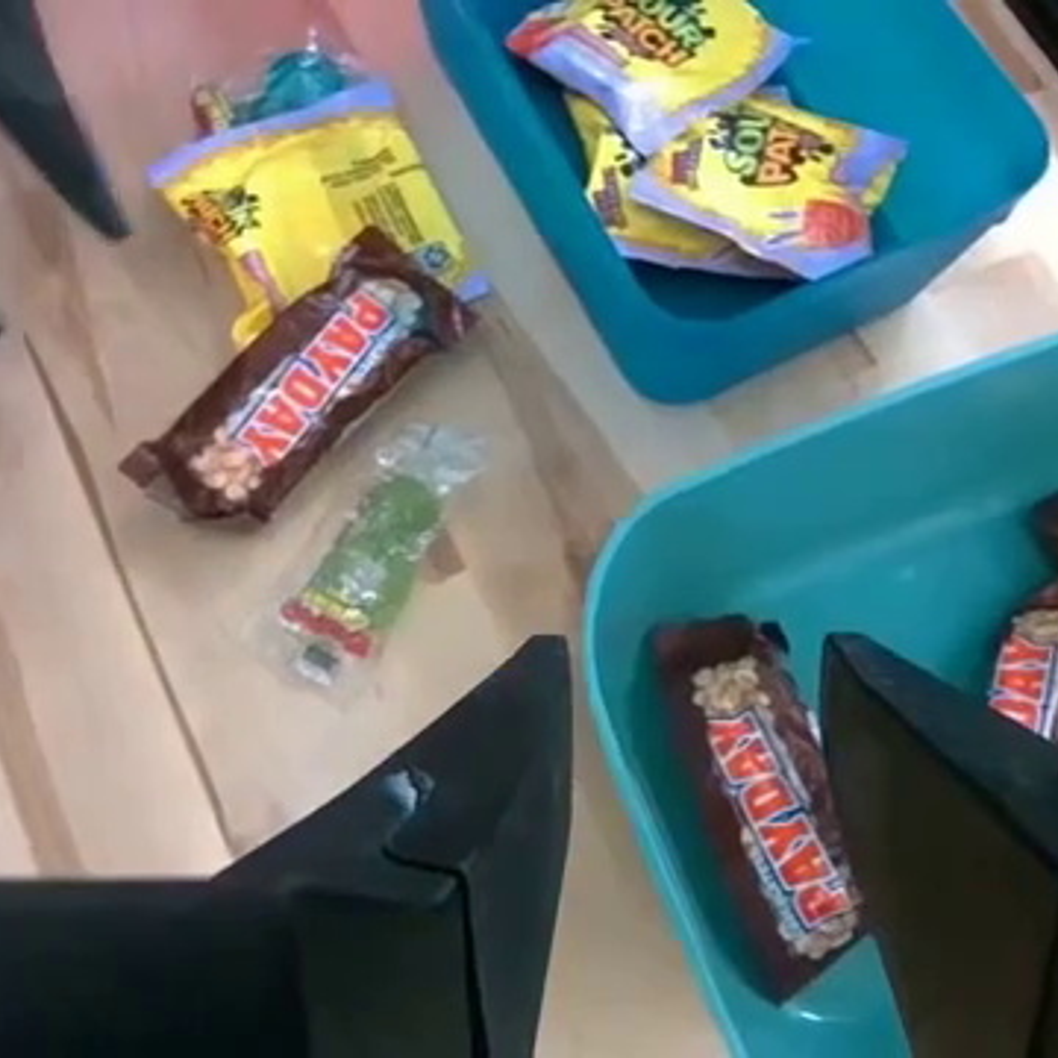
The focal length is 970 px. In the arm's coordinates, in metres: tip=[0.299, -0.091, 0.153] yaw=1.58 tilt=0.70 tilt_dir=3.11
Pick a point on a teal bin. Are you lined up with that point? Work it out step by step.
Teal bin: pixel (847, 530)
Where the gripper would land if lowered vertically: (647, 791)
Offset right in the image ≈ 0.056 m
Offset up in the image ≈ 0.071 m
Image right, in the arm's axes = (cos(yaw), sin(yaw)) = (cos(1.58), sin(1.58)) = (-0.009, 1.000)
Image up, in the arm's axes = (-sin(yaw), cos(yaw)) = (-1.000, -0.009)
Move = offset right × image right + offset up × image up = 0.056 × (-0.009, 1.000) + 0.071 × (-1.000, -0.009) = (-0.072, 0.055) m
Goal = tip + move = (0.299, -0.091) + (-0.072, 0.055) = (0.227, -0.036) m
Distance to move = √((-0.072)² + 0.055²) = 0.091 m
Lined up (within 0.02 m)? 0.091 ≥ 0.02, so no
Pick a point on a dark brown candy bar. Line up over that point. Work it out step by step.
Dark brown candy bar: pixel (742, 730)
Where the gripper would land if lowered vertically: (647, 791)
Offset right in the image ≈ 0.022 m
Offset up in the image ≈ 0.014 m
Image right, in the arm's axes = (cos(yaw), sin(yaw)) = (cos(1.58), sin(1.58)) = (-0.009, 1.000)
Image up, in the arm's axes = (-sin(yaw), cos(yaw)) = (-1.000, -0.009)
Move = offset right × image right + offset up × image up = 0.022 × (-0.009, 1.000) + 0.014 × (-1.000, -0.009) = (-0.014, 0.022) m
Goal = tip + move = (0.299, -0.091) + (-0.014, 0.022) = (0.285, -0.069) m
Distance to move = √((-0.014)² + 0.022²) = 0.026 m
Lined up already (within 0.02 m)? 0.026 ≥ 0.02, so no
